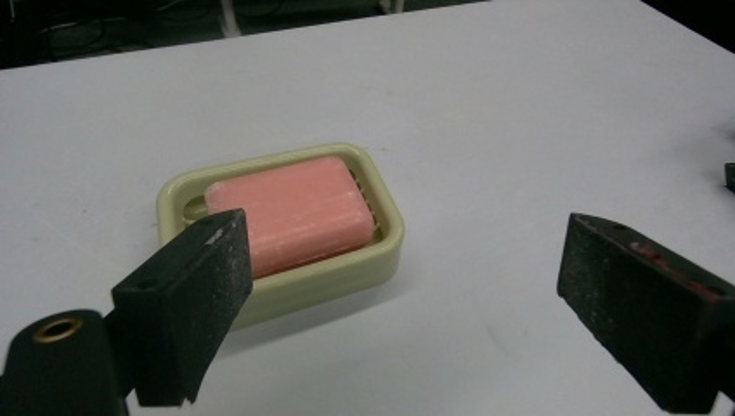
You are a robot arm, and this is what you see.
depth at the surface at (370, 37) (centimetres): 37.4
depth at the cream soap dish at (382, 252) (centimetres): 19.3
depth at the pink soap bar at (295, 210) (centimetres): 18.7
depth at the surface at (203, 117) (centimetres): 28.3
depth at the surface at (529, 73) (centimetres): 36.4
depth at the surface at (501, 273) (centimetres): 22.9
